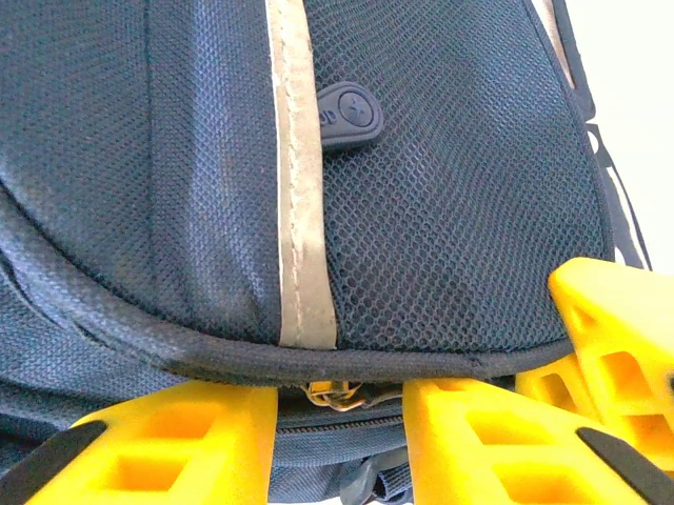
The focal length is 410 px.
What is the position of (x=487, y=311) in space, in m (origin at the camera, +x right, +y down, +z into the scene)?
(0.033, 0.013, 0.089)

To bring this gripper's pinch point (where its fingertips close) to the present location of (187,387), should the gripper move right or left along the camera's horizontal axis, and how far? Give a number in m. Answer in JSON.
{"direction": "left", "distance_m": 0.028}

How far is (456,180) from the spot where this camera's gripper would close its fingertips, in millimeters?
54

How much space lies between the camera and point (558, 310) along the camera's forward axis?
10.0 centimetres

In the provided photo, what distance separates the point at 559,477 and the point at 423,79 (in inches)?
3.58

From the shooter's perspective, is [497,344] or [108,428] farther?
[497,344]

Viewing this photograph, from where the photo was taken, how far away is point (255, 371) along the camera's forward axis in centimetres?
6.4

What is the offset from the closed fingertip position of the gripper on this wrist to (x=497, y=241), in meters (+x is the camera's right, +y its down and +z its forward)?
(0.038, -0.032, 0.003)

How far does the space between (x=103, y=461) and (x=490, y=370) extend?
69 mm

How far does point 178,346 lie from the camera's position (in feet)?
0.19

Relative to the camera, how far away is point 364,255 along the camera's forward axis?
0.08 m

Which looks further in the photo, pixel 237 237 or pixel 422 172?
pixel 422 172

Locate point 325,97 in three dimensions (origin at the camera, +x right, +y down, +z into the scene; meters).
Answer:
(-0.002, -0.031, 0.084)

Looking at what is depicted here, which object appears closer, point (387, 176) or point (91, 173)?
point (91, 173)

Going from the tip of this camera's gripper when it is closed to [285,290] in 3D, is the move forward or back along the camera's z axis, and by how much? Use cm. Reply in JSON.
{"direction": "back", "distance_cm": 2.6}

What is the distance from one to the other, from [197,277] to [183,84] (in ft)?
0.14

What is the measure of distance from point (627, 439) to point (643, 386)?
0.039ft

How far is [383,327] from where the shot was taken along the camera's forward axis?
0.08 metres

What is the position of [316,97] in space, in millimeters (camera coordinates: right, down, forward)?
(-4, -31, 83)

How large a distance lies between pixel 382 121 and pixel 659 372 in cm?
7.6

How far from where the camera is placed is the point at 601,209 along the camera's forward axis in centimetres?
11.6

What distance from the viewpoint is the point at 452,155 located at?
0.329 feet

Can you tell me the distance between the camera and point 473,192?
10.0 cm

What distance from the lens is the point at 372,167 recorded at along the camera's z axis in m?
0.09

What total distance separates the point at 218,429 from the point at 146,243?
0.101ft
